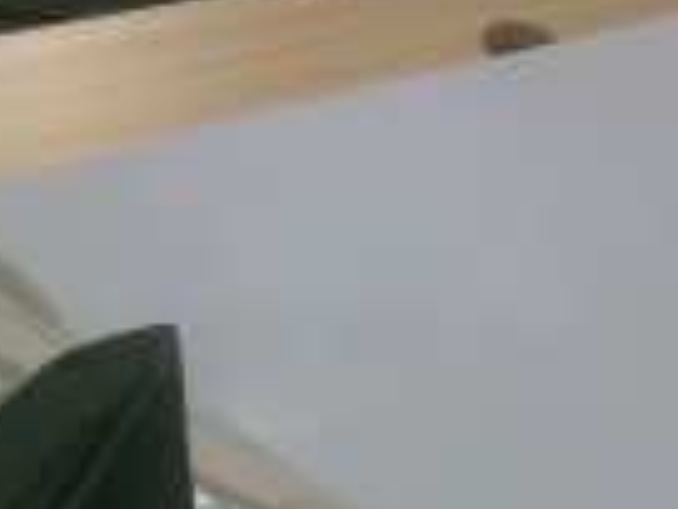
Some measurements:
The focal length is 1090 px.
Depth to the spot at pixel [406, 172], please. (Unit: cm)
47.7 centimeters
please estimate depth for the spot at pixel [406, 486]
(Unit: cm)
37.2 centimeters
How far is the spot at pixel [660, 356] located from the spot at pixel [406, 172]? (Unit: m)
0.136 meters
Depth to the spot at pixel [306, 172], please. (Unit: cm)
46.4 centimeters
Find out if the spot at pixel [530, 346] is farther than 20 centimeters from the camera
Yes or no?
Yes
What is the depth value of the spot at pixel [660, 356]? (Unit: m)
0.434 meters
